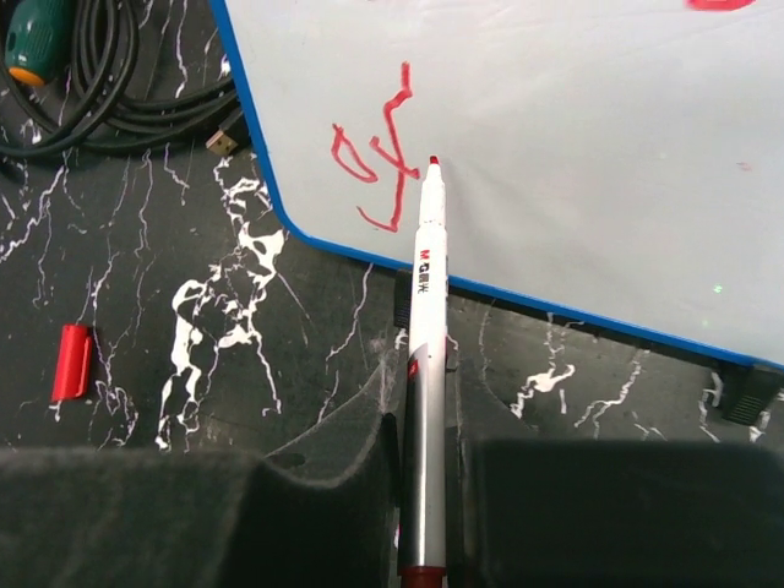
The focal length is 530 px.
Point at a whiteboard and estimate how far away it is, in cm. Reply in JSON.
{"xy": [707, 152], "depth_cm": 16.0}
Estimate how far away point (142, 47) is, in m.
0.32
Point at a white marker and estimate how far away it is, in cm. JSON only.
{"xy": [425, 435], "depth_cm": 10.0}
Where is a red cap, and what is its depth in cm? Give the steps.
Pixel: (76, 342)
Edge pixels: (68, 400), (80, 325)
Apparent size = sqrt((80 - 68)^2 + (400 - 325)^2) = 76 px
Physical size: about 4.1 cm
Distance from the camera = focal length * physical size / apparent size = 530 * 4.1 / 76 = 28.6 cm
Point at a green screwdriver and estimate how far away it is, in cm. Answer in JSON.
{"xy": [39, 23], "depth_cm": 30.3}
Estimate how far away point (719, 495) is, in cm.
3.2
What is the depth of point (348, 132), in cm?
20.2
